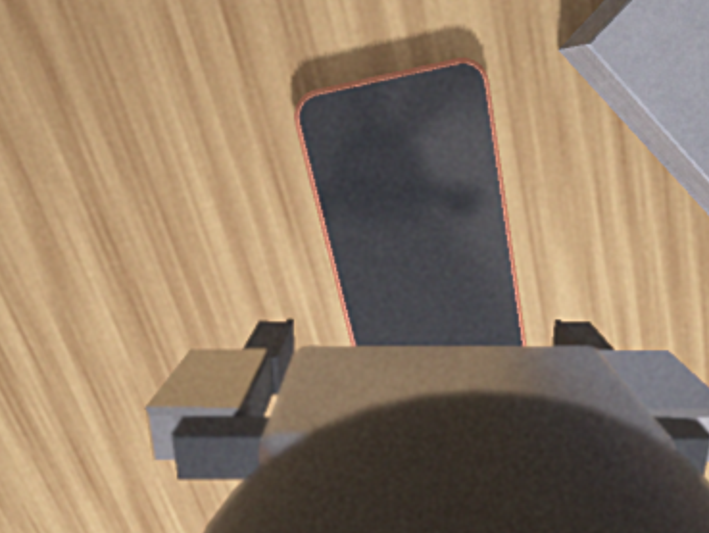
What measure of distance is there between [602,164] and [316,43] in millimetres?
118

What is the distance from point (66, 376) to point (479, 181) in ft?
0.624

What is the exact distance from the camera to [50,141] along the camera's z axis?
211mm

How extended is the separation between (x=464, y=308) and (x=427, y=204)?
4.6 centimetres

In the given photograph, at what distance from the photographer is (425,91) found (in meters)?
0.194

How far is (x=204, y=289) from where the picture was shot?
0.228m

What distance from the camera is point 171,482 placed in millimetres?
257

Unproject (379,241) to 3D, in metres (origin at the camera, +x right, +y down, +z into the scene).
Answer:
(0.010, -0.010, 0.212)

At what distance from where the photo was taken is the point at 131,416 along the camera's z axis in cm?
24.7

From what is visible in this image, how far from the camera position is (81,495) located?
260 mm

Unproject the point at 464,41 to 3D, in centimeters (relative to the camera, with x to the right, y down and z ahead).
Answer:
(4.0, -8.1, 19.6)

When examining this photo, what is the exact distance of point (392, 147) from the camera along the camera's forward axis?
0.657 ft

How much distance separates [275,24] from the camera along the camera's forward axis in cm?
19.6

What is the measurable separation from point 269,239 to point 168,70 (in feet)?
0.234
